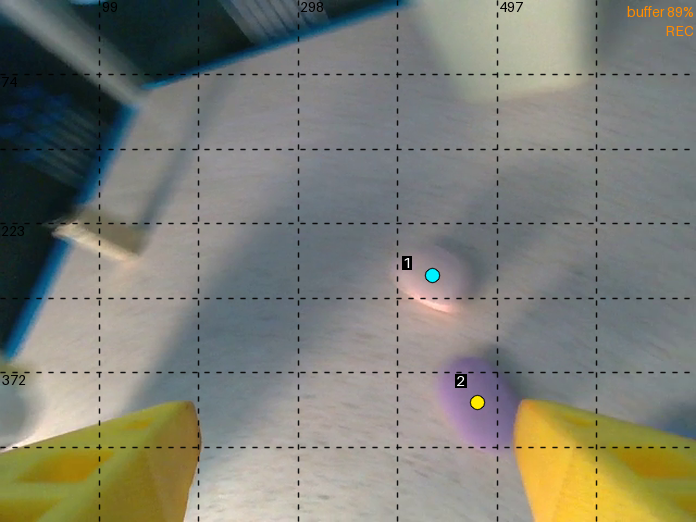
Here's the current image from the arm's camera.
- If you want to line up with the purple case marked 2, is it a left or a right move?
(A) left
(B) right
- B
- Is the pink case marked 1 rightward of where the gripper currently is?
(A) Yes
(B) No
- A
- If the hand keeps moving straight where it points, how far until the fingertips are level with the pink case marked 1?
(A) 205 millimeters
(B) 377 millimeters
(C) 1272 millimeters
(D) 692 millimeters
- A
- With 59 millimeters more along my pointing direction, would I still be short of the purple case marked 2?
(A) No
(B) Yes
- B
